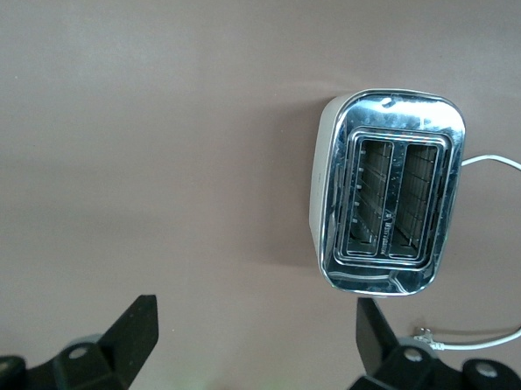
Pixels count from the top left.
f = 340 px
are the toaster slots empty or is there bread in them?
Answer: Both toaster slots look empty.
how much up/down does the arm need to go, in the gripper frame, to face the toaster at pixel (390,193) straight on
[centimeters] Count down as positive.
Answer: -2.0
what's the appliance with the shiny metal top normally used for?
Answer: toasting bread
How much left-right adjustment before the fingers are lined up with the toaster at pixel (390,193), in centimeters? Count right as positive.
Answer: 13.6
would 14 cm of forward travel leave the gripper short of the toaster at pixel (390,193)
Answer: Yes.
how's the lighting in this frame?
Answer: fairly dim, with soft shadows
